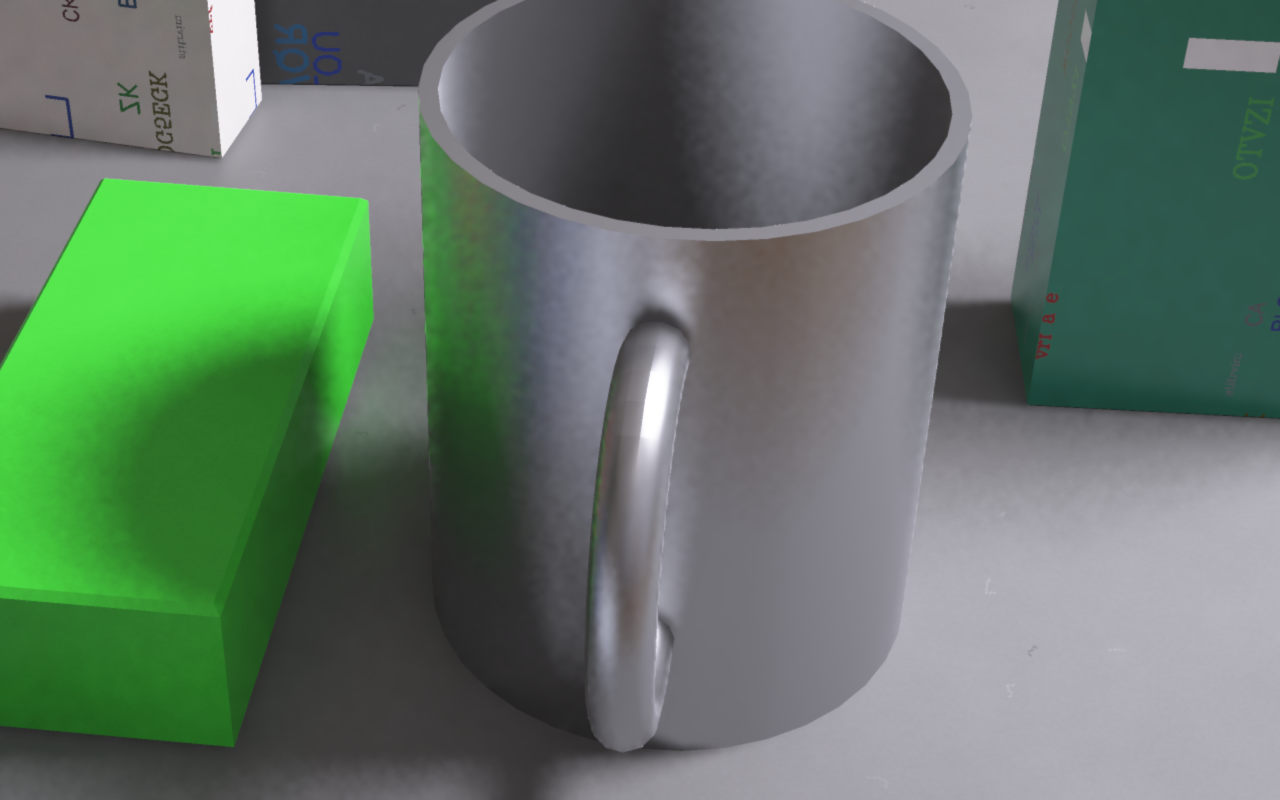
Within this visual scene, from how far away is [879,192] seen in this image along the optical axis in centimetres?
37.7

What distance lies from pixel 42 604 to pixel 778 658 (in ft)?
0.38

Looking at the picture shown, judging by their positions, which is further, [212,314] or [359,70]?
[359,70]

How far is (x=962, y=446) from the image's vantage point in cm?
43.6

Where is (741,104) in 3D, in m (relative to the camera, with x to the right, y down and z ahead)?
(0.018, -0.051, 0.386)

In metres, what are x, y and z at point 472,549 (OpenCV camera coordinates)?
(-0.027, 0.024, 0.364)

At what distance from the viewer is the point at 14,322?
45.8cm

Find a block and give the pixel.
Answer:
(170, 451)

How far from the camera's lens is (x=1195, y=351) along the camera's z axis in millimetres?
437

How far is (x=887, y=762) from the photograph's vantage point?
36.8 cm

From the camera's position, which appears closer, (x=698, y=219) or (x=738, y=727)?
(x=738, y=727)

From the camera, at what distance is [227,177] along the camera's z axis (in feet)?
1.66

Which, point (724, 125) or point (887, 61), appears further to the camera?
point (724, 125)

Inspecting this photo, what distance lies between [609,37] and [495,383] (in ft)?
0.24

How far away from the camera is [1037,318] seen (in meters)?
0.44

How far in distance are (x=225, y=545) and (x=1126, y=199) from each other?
0.18m

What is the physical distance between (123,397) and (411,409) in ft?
0.22

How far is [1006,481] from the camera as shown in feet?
1.40
